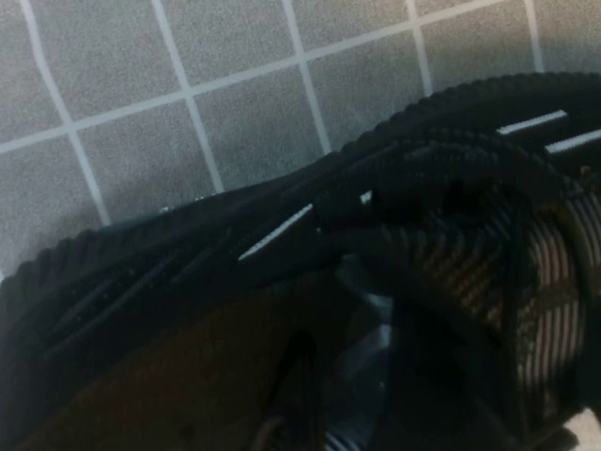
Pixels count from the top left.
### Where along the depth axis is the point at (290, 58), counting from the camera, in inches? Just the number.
7.4

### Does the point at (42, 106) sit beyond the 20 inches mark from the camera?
no

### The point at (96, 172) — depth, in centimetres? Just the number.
18.6

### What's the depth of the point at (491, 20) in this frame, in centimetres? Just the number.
19.2

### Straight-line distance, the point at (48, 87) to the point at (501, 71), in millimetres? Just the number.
150

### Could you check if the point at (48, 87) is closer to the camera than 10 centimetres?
no

